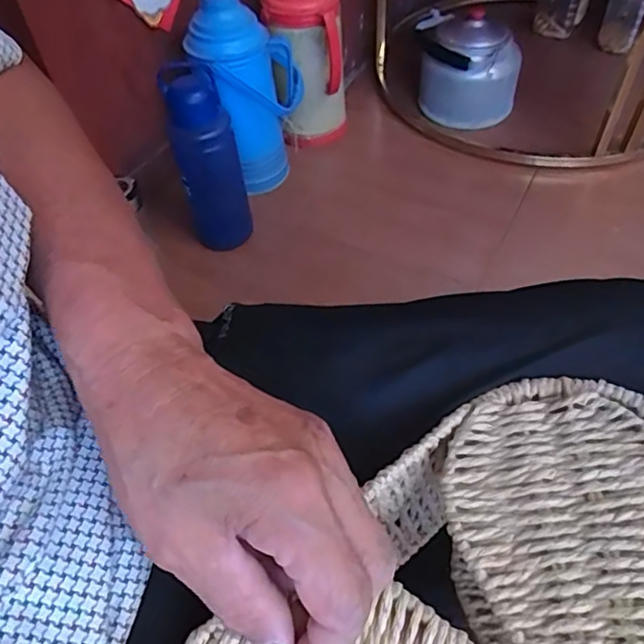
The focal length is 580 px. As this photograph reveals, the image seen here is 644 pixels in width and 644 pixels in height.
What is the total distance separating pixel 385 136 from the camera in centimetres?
128.4

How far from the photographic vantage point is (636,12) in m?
1.434

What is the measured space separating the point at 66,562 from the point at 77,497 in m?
0.028

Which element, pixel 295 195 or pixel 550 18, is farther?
pixel 550 18

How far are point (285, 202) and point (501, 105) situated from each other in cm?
53.5

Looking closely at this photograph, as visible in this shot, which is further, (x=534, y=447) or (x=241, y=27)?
(x=241, y=27)

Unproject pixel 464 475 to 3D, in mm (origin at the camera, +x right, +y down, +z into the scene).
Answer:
(73, 77, 292)

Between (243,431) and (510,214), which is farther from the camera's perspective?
(510,214)

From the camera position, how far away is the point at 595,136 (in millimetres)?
1272

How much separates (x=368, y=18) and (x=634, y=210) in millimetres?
728

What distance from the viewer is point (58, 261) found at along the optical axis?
26.3 centimetres

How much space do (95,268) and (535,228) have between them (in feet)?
3.545

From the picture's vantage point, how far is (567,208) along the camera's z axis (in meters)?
1.181

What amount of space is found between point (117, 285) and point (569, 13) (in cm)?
164.9

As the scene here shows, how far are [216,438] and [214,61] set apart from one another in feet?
2.903

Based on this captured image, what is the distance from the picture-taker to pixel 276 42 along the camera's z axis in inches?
38.67

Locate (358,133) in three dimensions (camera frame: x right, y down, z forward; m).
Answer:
(0.083, -0.427, 1.296)

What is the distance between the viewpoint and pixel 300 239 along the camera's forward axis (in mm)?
1112

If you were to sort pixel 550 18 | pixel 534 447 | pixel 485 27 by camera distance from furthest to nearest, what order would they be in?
pixel 550 18
pixel 485 27
pixel 534 447

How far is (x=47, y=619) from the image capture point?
0.242m

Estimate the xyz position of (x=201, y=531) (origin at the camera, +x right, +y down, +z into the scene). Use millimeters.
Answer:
(-45, 78, 217)

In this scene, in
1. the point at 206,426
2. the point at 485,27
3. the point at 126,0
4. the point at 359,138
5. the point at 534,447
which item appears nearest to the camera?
the point at 206,426

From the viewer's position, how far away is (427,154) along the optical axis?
1.225 m
